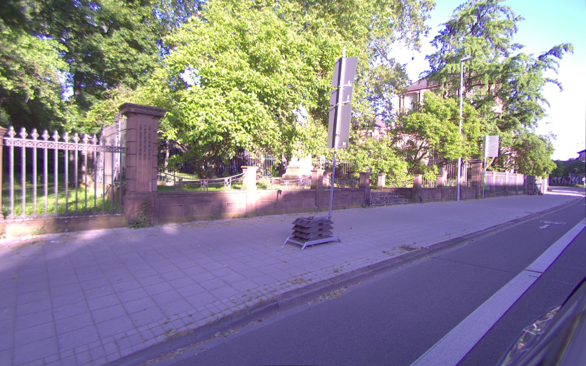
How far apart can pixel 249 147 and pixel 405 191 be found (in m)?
11.8

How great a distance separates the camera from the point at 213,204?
328 inches

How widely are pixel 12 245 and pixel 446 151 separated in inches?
863

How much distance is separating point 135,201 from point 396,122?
20991 millimetres

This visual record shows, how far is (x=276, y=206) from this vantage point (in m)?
9.78

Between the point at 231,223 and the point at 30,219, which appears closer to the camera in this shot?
the point at 30,219

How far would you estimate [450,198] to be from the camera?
18.8 metres

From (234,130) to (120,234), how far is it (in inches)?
127

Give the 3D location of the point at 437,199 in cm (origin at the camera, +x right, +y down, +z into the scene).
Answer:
(857, 112, 1755)

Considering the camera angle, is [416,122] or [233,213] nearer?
[233,213]

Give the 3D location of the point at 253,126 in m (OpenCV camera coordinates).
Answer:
(-0.87, -1.24, 7.35)

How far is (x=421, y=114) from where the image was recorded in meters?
19.4

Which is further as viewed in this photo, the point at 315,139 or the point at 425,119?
the point at 425,119

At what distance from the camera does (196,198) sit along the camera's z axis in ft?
26.3

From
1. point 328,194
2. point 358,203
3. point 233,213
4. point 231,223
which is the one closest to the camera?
point 231,223

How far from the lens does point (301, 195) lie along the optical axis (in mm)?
10521

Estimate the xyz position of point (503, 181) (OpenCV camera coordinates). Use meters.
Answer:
(18.52, 0.15, 26.19)

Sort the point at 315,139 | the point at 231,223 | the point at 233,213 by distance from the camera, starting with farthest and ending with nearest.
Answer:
the point at 315,139, the point at 233,213, the point at 231,223

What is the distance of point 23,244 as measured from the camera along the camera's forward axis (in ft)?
17.0

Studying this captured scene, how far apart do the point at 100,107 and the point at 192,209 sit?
5.75 m

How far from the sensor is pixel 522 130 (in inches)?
1135

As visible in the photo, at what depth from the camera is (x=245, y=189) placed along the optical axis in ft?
29.5

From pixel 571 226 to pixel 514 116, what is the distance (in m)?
21.7
